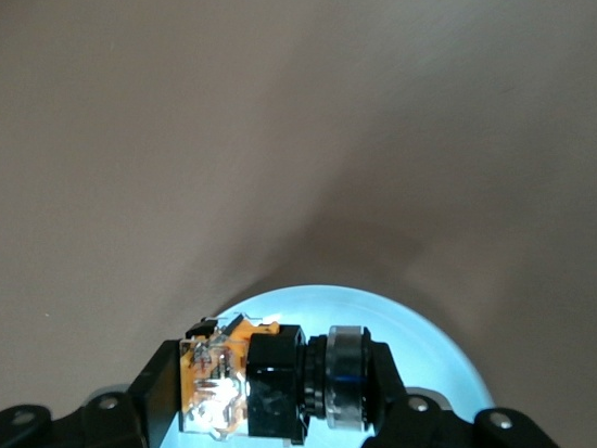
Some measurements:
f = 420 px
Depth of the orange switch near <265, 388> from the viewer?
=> The orange switch near <265, 388> sits about 13.6cm away.
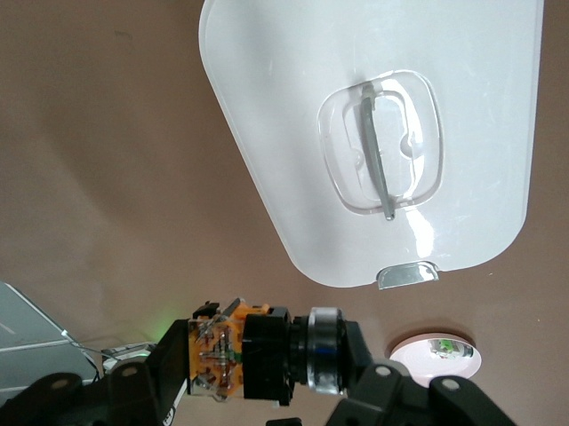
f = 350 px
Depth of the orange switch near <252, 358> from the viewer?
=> The orange switch near <252, 358> sits about 13.4cm away.
